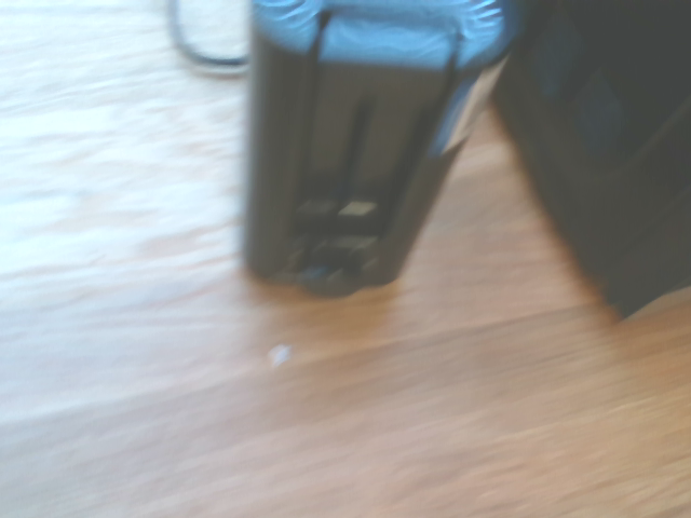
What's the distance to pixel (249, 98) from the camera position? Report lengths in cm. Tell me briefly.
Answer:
Around 20.7 cm.
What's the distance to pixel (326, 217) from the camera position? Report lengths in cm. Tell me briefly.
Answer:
Around 25.0 cm.
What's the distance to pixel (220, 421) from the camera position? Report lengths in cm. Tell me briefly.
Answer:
Around 27.5 cm.
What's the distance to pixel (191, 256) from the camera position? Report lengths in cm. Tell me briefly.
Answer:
Around 30.6 cm.
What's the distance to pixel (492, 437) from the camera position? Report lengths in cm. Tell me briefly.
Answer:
Around 29.1 cm.
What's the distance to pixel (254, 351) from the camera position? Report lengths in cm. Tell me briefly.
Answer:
Around 29.0 cm.
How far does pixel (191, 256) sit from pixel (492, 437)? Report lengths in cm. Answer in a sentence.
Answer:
They're about 15.9 cm apart.
